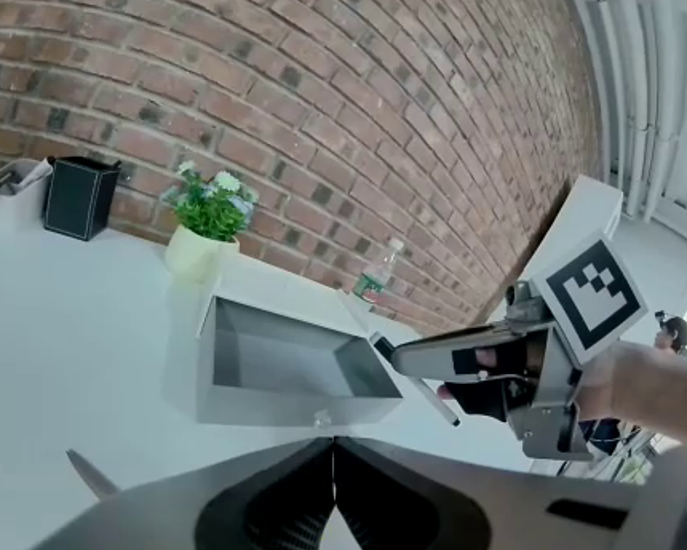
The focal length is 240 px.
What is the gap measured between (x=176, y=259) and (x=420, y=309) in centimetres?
85.1

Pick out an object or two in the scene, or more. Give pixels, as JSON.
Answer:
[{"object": "white holder", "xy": [10, 189]}]

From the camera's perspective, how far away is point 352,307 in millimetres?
423

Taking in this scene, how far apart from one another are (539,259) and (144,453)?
150.8 cm

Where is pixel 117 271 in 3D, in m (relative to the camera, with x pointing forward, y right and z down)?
(0.268, -0.324, -0.018)

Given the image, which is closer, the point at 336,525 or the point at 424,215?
the point at 336,525

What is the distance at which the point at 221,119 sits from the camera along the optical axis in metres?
0.39

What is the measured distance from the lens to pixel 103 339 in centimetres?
16.8

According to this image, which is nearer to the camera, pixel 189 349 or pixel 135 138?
pixel 189 349

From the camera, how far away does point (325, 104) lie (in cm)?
46.0

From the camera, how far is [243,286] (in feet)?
0.91

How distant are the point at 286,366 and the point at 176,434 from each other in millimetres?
162

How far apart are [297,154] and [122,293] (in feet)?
1.35

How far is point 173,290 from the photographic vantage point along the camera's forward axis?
309 mm

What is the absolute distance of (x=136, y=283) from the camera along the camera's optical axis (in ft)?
0.89

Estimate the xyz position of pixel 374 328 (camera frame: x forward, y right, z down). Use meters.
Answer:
(0.644, 0.087, 0.145)

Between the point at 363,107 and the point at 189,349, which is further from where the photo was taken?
the point at 363,107

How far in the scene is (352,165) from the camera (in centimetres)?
55.1
